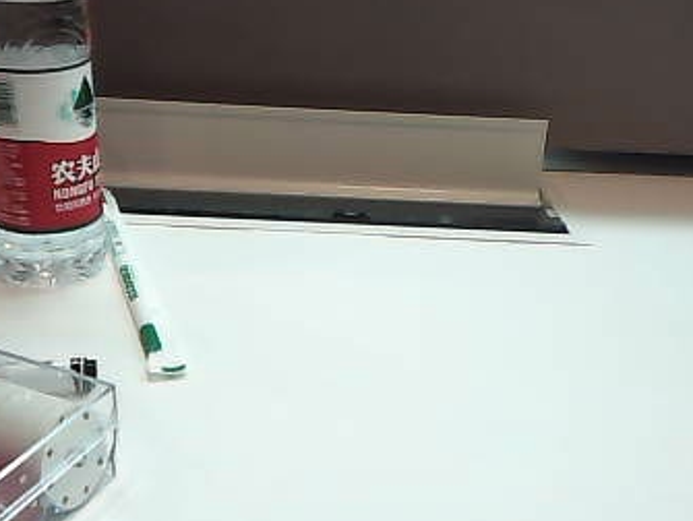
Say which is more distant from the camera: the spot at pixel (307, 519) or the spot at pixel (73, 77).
The spot at pixel (73, 77)
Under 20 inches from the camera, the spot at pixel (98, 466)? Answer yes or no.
Yes
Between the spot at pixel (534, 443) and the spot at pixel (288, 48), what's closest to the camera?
The spot at pixel (534, 443)
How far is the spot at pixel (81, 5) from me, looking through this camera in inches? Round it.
19 inches
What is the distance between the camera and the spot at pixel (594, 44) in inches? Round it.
29 inches
